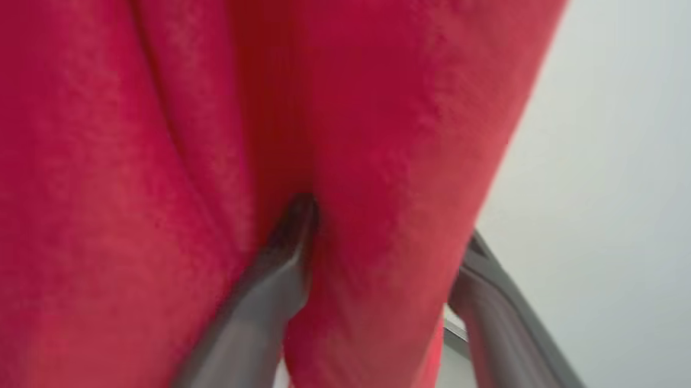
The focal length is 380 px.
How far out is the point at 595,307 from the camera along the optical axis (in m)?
0.495

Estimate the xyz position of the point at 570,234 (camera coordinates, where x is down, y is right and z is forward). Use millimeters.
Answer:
(54, 300, 483)

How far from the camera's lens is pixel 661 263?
43.3cm

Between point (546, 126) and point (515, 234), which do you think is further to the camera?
point (515, 234)

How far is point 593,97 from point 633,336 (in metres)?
0.323

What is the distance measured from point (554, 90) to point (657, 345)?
1.180 ft

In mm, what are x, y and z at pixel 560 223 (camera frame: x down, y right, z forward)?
(40, 288, 486)

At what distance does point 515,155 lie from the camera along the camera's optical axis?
1.621 feet

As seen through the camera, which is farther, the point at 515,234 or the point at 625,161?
the point at 515,234

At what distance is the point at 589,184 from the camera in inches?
17.69

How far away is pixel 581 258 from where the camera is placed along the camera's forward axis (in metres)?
0.486

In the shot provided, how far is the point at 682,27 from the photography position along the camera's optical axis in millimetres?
351

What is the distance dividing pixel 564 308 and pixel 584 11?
0.392 metres

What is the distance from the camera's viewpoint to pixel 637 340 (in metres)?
0.477

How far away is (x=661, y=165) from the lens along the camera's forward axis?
1.312ft

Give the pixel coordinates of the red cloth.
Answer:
(369, 129)

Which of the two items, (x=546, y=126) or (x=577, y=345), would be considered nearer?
(x=546, y=126)

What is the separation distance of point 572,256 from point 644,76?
242 mm
